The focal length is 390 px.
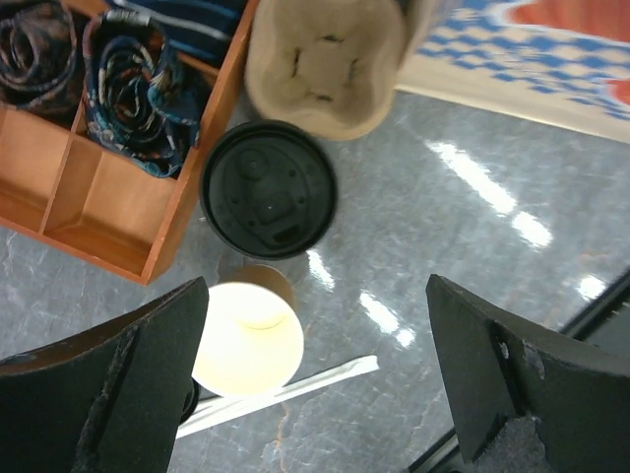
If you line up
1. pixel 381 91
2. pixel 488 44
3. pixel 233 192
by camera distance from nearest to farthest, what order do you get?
1. pixel 488 44
2. pixel 233 192
3. pixel 381 91

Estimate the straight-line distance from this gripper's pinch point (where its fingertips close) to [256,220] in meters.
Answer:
0.100

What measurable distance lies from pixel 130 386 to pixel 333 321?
0.929 ft

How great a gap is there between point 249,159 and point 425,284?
20.8 cm

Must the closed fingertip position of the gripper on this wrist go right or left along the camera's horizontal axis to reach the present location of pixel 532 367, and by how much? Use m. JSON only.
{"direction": "right", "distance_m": 0.044}

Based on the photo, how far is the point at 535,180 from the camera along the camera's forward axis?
1.097 ft

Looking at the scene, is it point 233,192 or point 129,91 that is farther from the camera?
point 129,91

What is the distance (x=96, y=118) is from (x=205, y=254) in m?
0.146

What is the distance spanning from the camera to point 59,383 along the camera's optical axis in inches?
2.57

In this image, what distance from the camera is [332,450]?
0.394 metres

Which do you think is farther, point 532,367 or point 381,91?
point 381,91

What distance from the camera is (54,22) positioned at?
0.816 feet

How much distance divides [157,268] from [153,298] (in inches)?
2.34

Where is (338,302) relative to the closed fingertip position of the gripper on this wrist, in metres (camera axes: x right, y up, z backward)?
(0.018, -0.041, -0.210)

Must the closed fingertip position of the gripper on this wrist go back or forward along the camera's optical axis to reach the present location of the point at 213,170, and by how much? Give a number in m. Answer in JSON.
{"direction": "forward", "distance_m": 0.082}

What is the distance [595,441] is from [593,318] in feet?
1.227

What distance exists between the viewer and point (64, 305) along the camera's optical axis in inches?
14.24

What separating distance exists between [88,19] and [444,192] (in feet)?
0.973

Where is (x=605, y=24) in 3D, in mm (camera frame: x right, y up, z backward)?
(93, 70, -125)

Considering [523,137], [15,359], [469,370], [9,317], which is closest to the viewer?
[15,359]

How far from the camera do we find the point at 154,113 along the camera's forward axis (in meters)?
0.282

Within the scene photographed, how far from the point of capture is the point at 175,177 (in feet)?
0.944

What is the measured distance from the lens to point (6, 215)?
299 millimetres

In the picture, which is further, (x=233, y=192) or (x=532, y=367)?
(x=233, y=192)

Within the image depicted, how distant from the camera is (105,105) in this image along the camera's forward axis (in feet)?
0.813

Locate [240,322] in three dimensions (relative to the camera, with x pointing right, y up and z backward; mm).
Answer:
(-61, -64, -292)

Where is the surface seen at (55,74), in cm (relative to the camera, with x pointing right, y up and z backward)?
(-17.7, 10.9, -25.4)
